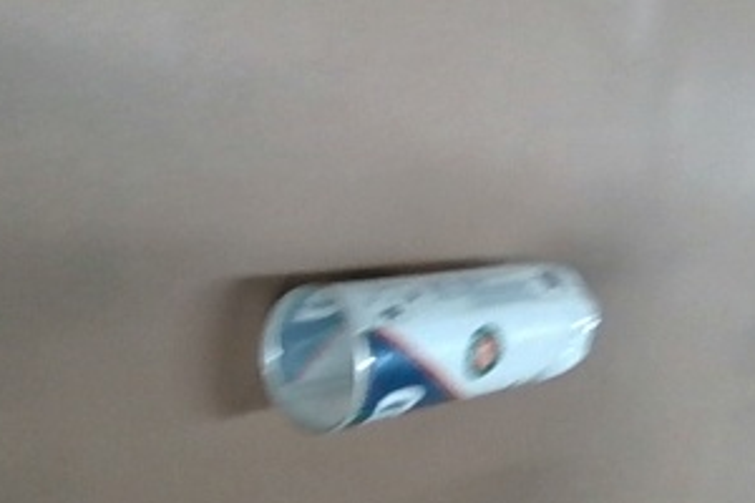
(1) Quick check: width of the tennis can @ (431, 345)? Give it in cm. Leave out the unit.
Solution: 7.3
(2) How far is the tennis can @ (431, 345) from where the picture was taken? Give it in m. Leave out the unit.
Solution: 0.522
